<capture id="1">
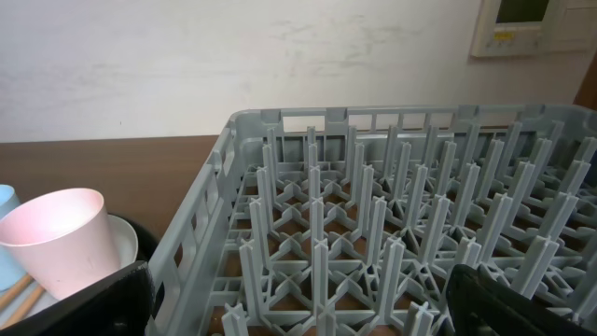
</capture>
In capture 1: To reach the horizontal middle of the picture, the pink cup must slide right.
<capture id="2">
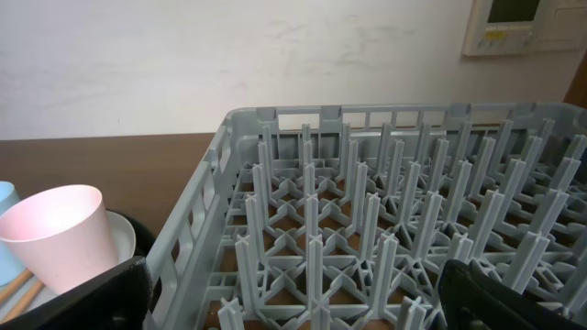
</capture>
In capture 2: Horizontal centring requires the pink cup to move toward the right.
